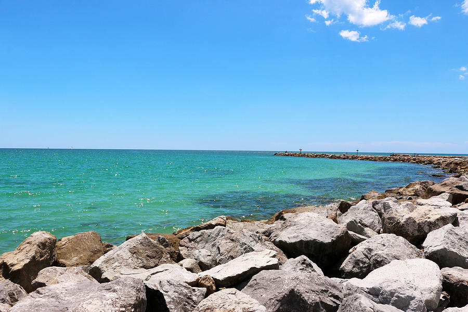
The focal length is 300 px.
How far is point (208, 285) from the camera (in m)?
4.203
